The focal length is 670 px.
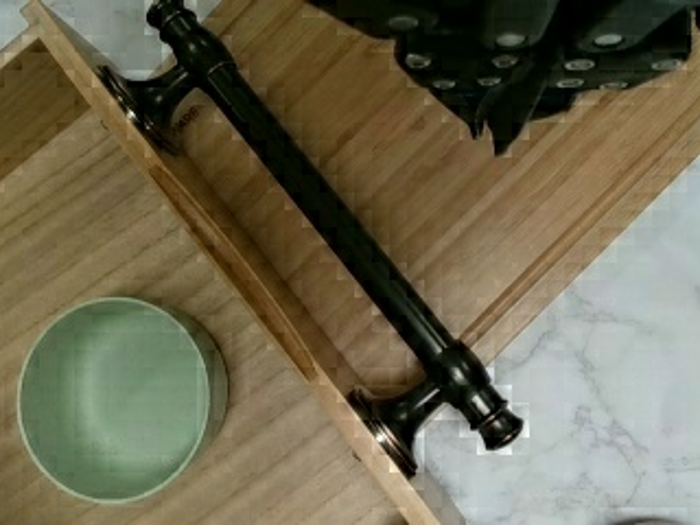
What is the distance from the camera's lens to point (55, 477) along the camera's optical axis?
377 mm

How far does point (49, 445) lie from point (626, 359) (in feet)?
1.161

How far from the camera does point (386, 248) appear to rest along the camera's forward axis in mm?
441

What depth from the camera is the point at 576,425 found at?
1.410 feet

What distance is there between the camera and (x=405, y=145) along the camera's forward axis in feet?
1.462

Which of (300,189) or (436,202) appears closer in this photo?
(300,189)

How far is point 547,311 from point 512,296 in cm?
2.9

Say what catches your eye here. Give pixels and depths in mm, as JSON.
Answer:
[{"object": "bowl", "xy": [117, 399], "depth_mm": 426}, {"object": "marble bench", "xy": [670, 362], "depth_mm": 428}]

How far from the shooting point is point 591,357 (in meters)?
0.433

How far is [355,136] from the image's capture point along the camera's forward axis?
1.473 ft

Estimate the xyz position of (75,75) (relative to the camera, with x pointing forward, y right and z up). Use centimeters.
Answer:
(35.7, -14.4, 9.9)

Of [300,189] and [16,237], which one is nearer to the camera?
[300,189]

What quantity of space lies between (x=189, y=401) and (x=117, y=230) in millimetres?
119

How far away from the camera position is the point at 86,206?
0.441 metres

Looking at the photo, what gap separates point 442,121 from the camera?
1.461ft

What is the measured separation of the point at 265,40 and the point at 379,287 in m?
0.203

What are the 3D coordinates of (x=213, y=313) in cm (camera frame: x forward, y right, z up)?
(42.8, -8.6, -3.2)
